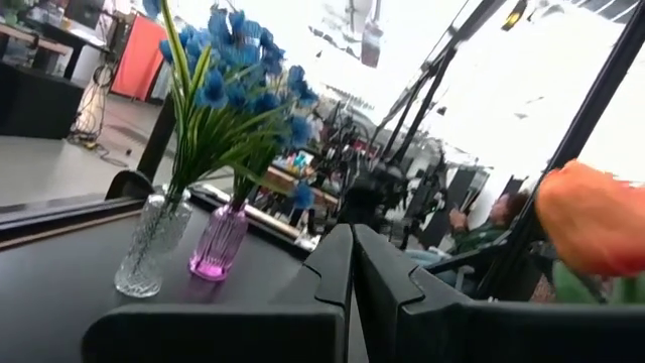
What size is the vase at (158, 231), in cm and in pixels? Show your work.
Real span ≈ 13.3 cm
Edge pixels: (132, 296), (174, 194)
Apparent span = sqrt((174 - 132)^2 + (296 - 194)^2) = 110 px
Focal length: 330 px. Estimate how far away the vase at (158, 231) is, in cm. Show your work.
Depth = focal length * real span / apparent span = 330 * 13.3 / 110 = 39.9 cm
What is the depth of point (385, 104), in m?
5.129
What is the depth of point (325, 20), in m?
5.065
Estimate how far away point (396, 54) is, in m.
5.061
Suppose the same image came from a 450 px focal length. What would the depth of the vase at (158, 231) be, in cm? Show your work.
Depth = focal length * real span / apparent span = 450 * 13.3 / 110 = 54.4 cm
